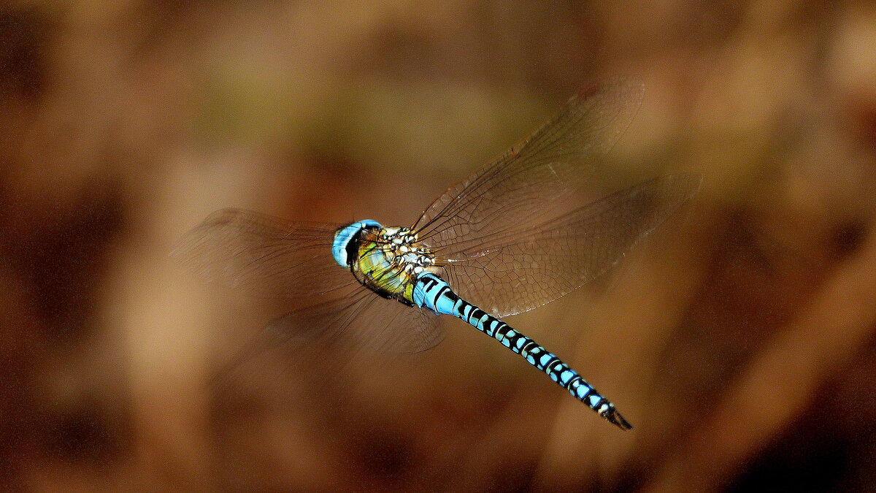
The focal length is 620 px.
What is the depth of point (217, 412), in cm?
13.2
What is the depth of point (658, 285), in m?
0.136
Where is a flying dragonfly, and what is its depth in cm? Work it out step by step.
Position in the image: (457, 247)
Edge pixels: (205, 274), (699, 183)
Size in pixels = sqrt((699 - 205)**2 + (274 - 183)**2) = 502 px
Actual size ~ 8.2 cm
Distance from the camera = focal length * actual size / size in pixels = 620 * 8.2 / 502 = 10.1 cm
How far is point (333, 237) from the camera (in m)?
0.100
